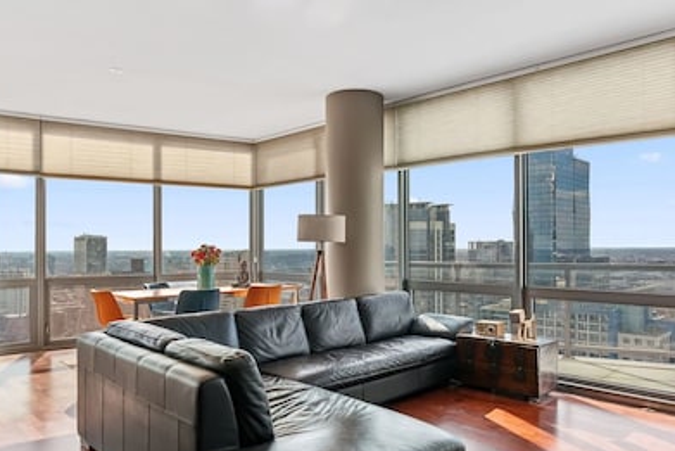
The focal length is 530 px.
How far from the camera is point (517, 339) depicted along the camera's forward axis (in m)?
4.18

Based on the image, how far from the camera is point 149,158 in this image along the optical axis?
23.1 ft

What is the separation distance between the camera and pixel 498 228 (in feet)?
16.3

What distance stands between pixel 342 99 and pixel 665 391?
151 inches

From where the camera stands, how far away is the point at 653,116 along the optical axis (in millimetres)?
3847

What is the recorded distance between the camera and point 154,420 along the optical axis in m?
2.38

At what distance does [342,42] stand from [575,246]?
8.33ft

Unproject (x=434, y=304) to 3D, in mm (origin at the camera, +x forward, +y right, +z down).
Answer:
(5523, 1031, 845)

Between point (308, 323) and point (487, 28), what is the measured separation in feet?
8.38

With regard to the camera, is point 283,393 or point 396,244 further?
point 396,244

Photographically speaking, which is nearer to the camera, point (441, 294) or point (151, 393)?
point (151, 393)

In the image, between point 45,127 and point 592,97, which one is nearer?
point 592,97

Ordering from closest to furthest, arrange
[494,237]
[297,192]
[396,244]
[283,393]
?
[283,393] < [494,237] < [396,244] < [297,192]

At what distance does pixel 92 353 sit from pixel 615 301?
376cm

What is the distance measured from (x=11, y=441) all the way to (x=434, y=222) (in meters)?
4.01

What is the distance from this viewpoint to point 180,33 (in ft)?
13.1

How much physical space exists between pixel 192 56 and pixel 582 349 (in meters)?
4.04

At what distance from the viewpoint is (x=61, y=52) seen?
4.39 metres

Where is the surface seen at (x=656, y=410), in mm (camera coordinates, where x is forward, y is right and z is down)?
(3746, 2385, 1378)

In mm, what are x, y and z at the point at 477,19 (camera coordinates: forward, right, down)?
(3693, 969, -1400)

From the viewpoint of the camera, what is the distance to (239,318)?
3.79m

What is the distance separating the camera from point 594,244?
4304 mm

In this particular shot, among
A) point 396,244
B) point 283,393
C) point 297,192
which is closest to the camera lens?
point 283,393
